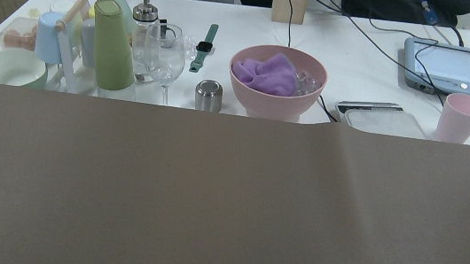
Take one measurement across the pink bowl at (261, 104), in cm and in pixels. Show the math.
Physical size ≈ 18.3 cm
Edges: (230, 76), (322, 88)
Size in pixels = √((322 − 230)² + (88 − 76)²) = 93 px
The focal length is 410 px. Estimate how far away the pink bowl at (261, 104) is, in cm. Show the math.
Depth = focal length × physical size ÷ size in pixels = 410 × 18.3 ÷ 93 = 80.7 cm
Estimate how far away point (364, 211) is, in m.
0.551
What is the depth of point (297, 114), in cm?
80.4
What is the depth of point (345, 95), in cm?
93.9
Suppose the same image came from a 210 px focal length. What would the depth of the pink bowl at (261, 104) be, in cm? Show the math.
Depth = focal length × physical size ÷ size in pixels = 210 × 18.3 ÷ 93 = 41.3 cm
